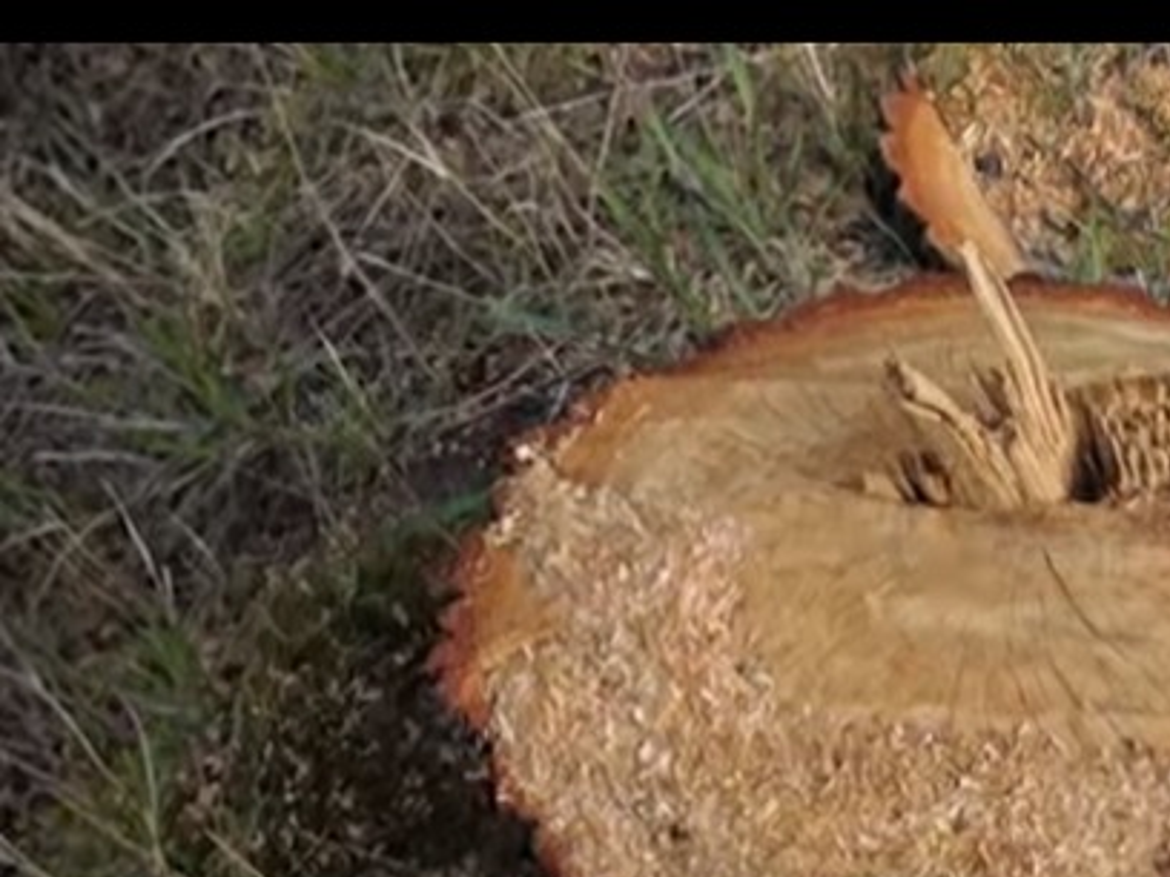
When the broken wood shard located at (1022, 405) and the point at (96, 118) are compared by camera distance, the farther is the point at (96, 118).
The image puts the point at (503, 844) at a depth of 6 feet.
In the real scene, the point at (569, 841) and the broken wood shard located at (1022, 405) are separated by 1 foot, point to point.
